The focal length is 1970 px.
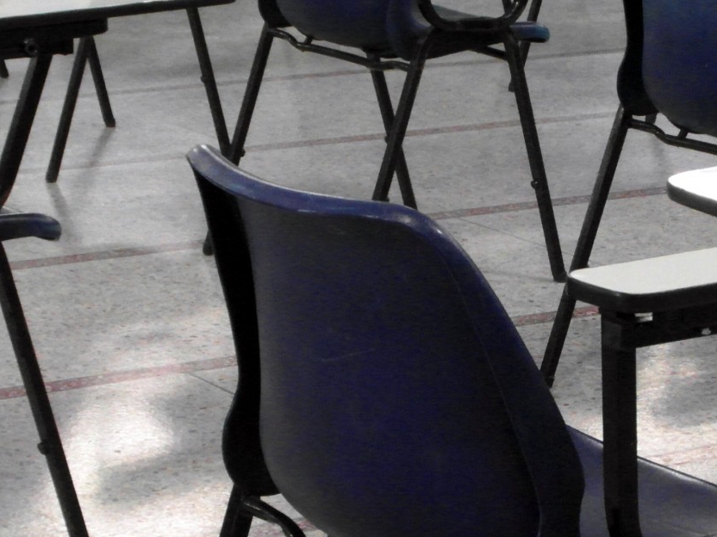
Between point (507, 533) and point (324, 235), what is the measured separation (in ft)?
0.86

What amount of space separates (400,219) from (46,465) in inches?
66.8

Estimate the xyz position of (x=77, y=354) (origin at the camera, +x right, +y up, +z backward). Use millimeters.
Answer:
(-490, -149, -3421)

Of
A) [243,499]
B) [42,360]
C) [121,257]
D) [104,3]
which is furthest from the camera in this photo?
[121,257]

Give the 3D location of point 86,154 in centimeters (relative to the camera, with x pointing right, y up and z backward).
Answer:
(-68, 28, -490)

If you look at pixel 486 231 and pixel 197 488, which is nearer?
pixel 197 488

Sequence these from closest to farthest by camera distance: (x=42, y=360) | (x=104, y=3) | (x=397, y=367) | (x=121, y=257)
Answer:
(x=397, y=367) → (x=104, y=3) → (x=42, y=360) → (x=121, y=257)

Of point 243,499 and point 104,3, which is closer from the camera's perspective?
point 243,499

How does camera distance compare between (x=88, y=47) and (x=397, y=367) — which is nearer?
(x=397, y=367)

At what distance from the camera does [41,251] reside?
13.3 feet

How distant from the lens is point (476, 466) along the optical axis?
1.45 metres

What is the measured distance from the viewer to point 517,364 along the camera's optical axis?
1379mm

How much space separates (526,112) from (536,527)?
2.47m

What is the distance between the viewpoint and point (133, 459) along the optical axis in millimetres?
2954

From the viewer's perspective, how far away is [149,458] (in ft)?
9.71

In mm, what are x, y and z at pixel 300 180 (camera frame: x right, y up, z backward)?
(-136, 205, -4606)

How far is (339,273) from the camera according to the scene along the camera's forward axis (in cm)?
145

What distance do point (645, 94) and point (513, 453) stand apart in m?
2.00

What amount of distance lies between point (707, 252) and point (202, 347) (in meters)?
2.06

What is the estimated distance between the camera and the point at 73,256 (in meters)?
4.00

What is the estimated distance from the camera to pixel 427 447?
58.0 inches

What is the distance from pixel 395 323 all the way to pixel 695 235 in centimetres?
278

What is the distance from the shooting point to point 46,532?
8.85 ft
